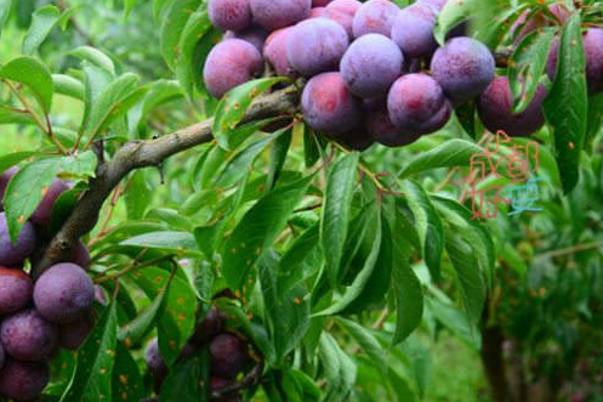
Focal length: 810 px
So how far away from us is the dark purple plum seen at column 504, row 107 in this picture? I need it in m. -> 0.478 m.
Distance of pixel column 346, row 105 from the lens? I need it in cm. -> 47.9 cm.
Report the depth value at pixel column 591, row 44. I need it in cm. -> 46.3 cm.
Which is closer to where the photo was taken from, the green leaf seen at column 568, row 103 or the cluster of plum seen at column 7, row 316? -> The green leaf.
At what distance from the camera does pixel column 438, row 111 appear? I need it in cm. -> 46.1 cm.
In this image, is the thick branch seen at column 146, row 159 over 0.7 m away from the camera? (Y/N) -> N.
